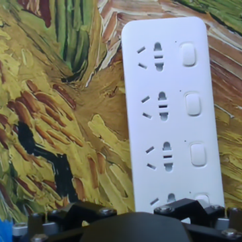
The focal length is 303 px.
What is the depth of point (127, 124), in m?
0.28
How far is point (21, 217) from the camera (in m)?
0.27
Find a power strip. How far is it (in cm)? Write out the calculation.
Position in the image: (169, 107)
Opposite edges: (128, 118), (214, 110)
Apparent size = √((214 - 128)² + (118 - 110)²) = 86 px
Real size ≈ 7.2 cm
Distance from the camera = focal length × real size / apparent size = 303 × 7.2 / 86 = 25.4 cm
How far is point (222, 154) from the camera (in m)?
0.28
